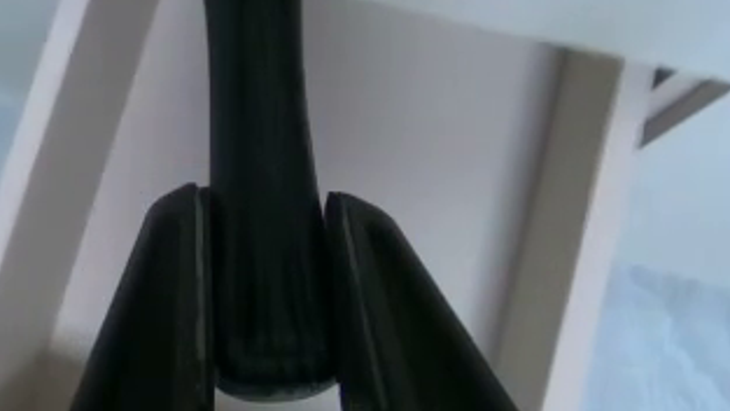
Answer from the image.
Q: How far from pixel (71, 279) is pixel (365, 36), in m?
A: 0.299 m
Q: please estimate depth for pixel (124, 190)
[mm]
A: 575 mm
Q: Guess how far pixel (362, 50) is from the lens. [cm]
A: 61.9 cm
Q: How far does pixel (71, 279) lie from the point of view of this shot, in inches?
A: 21.8 in
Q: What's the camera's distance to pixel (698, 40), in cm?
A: 44.1 cm
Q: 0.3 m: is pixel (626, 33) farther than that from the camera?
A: Yes
